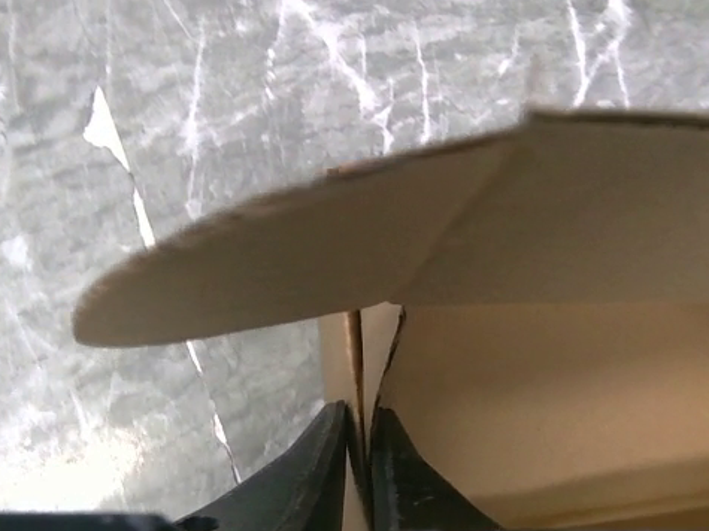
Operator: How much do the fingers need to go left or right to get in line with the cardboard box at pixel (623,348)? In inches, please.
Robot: 3.8 right
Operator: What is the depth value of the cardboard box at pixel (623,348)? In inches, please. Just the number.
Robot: 8.7
